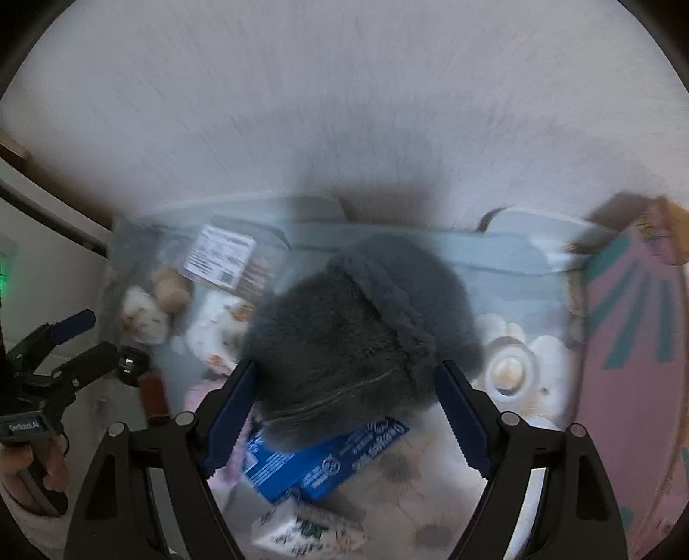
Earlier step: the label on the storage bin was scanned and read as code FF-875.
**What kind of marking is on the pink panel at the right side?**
It has teal stripes that fan out like rays.

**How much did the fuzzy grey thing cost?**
The photo can't tell me what it cost.

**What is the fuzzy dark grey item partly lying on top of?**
The blue packet with white writing

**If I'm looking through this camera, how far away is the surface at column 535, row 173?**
10.6cm

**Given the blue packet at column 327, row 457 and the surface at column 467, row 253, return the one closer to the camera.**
the blue packet at column 327, row 457

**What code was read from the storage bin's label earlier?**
FF-875

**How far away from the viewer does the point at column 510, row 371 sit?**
13.5cm

